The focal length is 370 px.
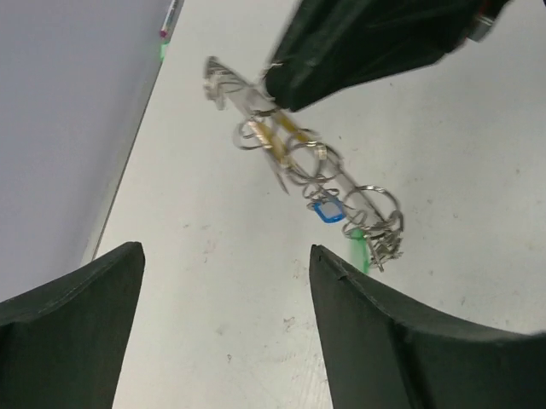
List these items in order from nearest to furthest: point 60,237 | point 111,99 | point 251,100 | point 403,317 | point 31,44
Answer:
1. point 403,317
2. point 251,100
3. point 31,44
4. point 60,237
5. point 111,99

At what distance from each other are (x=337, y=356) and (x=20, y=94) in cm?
55.4

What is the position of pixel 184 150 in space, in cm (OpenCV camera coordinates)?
(-15.1, -9.2, 62.1)

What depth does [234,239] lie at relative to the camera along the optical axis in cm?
54.8

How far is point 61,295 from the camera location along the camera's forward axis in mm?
84

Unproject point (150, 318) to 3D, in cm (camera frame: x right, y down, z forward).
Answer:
(-18.7, 17.4, 54.6)

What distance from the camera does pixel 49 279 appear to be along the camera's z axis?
0.579 m

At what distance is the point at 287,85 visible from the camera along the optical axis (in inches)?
5.47

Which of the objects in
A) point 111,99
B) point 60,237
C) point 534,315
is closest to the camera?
point 534,315

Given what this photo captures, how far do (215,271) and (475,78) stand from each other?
448 mm

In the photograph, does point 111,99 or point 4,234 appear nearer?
point 4,234

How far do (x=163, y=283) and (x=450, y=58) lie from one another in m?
0.532

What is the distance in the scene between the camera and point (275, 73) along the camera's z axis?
0.141 meters

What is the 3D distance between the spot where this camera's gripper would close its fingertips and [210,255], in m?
0.413

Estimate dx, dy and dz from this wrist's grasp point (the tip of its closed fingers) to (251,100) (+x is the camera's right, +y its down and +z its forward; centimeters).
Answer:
(1.0, -6.2, 0.5)

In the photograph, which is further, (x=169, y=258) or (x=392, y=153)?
(x=169, y=258)

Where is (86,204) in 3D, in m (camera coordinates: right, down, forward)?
(-0.331, -0.001, 0.626)

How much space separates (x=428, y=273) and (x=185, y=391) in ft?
1.175

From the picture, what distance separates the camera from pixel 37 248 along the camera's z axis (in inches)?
21.48

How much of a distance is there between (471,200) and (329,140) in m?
0.200

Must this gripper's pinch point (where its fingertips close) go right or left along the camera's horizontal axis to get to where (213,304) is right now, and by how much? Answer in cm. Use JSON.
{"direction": "left", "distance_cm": 6.7}

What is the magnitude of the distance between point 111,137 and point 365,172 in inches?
17.84

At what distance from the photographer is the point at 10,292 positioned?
51.3cm

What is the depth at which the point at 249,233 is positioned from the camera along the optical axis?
0.544 metres

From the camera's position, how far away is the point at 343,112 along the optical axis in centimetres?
56.2

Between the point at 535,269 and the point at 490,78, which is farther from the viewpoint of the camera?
the point at 490,78

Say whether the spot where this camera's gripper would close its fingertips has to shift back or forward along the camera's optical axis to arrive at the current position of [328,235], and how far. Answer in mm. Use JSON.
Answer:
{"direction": "forward", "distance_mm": 364}
